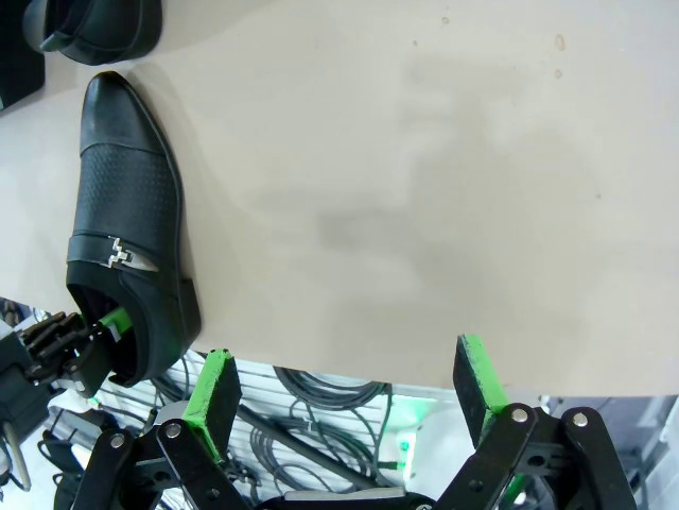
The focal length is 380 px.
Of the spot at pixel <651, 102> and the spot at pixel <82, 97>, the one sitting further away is the spot at pixel <82, 97>.
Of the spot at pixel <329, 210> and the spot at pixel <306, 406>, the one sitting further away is the spot at pixel <306, 406>.
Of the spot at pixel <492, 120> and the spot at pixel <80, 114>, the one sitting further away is the spot at pixel <80, 114>.
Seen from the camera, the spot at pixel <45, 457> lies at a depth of 185cm.
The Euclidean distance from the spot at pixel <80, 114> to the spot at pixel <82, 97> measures 2cm.
